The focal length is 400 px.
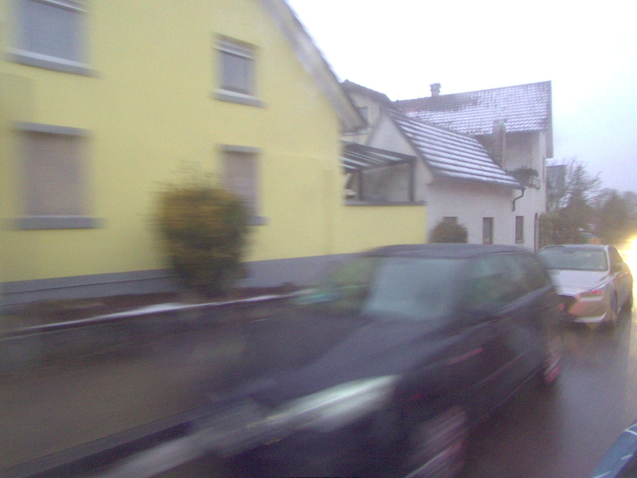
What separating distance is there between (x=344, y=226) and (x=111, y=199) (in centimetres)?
578

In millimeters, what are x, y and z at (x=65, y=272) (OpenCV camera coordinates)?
(-4443, 561, 6991)

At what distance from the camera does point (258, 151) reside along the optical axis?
9118 mm

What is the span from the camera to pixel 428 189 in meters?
12.0

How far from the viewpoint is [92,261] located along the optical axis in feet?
23.7

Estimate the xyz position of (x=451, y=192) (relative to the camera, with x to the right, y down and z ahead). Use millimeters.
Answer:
(4389, -1470, 12952)

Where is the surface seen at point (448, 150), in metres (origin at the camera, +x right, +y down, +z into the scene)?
(4.54, -2.97, 13.71)

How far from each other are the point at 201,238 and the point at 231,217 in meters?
0.74

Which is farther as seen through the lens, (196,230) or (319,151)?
(319,151)

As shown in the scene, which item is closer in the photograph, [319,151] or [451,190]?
[319,151]

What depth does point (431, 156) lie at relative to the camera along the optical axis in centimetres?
1213

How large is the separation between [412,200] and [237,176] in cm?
540

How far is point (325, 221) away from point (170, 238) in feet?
15.3

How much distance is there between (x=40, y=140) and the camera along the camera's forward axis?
6.69m

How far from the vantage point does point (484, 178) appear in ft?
45.2

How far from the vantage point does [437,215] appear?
12.4 meters

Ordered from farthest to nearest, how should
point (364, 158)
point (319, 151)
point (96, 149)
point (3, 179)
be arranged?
point (364, 158)
point (319, 151)
point (96, 149)
point (3, 179)

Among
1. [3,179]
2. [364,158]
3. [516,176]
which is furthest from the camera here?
[516,176]

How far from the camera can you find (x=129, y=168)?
758 centimetres

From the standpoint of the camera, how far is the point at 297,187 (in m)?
9.94

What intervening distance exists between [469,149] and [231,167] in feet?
34.0

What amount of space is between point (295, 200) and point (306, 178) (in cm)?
64

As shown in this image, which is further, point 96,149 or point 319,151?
point 319,151
